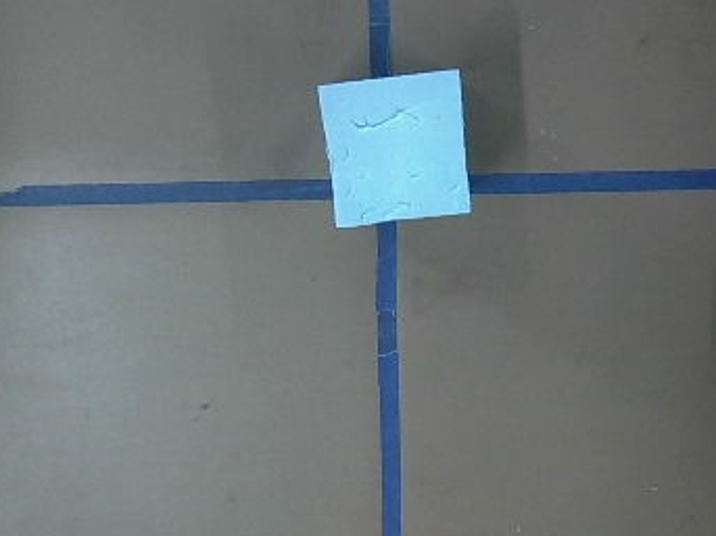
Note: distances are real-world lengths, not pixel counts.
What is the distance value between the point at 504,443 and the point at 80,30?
287mm

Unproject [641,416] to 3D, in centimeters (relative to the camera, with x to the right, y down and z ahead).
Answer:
(14.5, 7.6, 48.8)

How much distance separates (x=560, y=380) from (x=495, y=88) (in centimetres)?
14.9

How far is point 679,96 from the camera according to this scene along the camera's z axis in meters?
0.456

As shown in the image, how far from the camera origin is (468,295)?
47.8 cm

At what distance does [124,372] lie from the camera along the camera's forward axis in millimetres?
490

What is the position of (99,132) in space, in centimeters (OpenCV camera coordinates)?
(-12.2, -6.4, 46.7)

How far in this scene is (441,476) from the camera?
49.7 cm

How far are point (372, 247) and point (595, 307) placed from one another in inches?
4.53

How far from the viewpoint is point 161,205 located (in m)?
0.473

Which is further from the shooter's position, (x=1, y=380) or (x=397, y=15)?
(x=1, y=380)

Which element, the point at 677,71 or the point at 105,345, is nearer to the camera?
the point at 677,71

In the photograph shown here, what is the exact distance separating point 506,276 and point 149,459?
203mm

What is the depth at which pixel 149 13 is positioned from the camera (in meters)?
0.455

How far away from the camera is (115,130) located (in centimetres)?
46.6

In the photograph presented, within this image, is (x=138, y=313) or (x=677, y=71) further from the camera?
(x=138, y=313)

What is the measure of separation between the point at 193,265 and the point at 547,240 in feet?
0.570

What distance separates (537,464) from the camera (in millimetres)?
494

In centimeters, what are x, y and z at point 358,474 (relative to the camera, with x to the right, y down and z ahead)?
(0.0, 10.6, 49.8)

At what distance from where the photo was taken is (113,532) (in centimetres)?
50.7

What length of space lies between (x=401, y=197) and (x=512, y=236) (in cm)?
8.5
